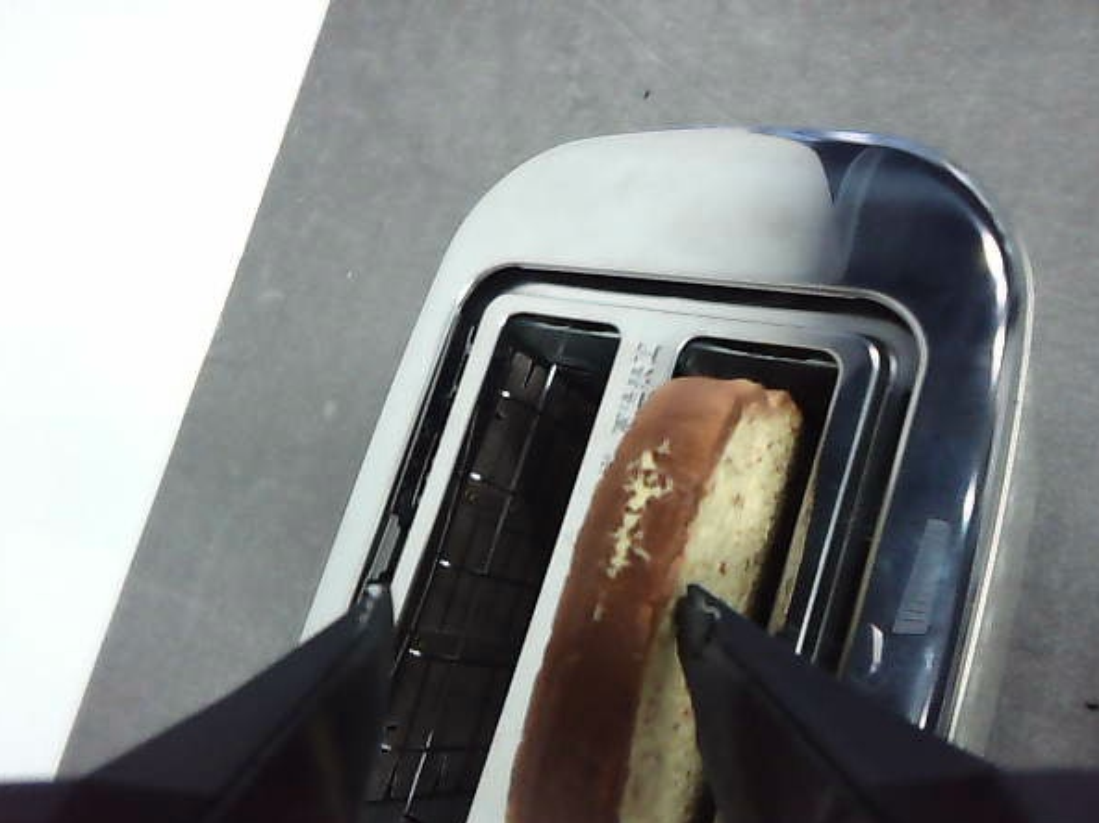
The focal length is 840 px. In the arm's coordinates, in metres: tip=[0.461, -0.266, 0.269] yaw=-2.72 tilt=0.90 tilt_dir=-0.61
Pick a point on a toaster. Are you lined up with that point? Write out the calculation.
Toaster: at (896, 223)
Spot straight below the gripper: (620, 664)
Offset right in the picture ≈ 0.050 m
Offset up in the picture ≈ 0.094 m
Picture right, in the arm's axes = (cos(yaw), sin(yaw)) = (cos(-2.72), sin(-2.72)) = (-0.912, -0.409)
Picture up, in the arm's axes = (-sin(yaw), cos(yaw)) = (0.409, -0.912)
Move = offset right × picture right + offset up × picture up = 0.050 × (-0.912, -0.409) + 0.094 × (0.409, -0.912) = (-0.007, -0.106) m
Target = tip + move = (0.461, -0.266) + (-0.007, -0.106) = (0.454, -0.372) m
Distance to move = √((-0.007)² + (-0.106)²) = 0.106 m
Lined up (within 0.02 m)? 0.106 ≥ 0.02, so no
